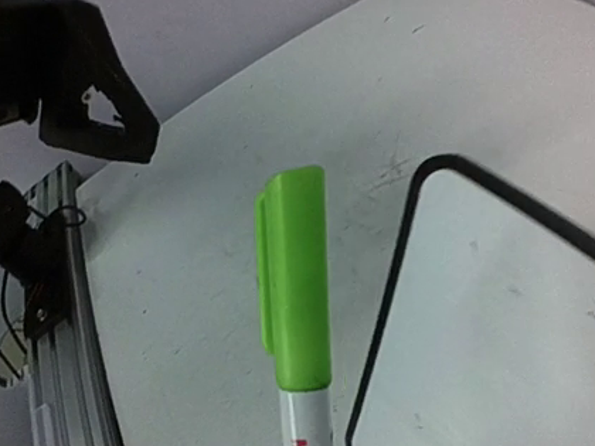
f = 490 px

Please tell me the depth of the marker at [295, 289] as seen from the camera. 0.086m, roughly.
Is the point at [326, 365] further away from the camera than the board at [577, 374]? nope
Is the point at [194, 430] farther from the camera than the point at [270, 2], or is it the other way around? I think the point at [270, 2].
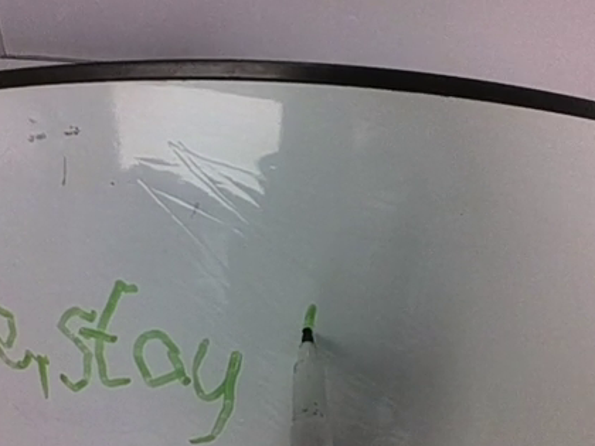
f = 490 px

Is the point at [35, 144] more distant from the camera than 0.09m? yep
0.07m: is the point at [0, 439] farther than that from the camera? yep
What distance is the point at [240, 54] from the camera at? The camera is 0.618m from the point at [240, 54].
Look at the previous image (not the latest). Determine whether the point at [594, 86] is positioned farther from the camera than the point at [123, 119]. yep
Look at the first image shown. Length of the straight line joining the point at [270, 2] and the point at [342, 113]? Around 0.261m.
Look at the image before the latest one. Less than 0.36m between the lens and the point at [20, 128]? nope
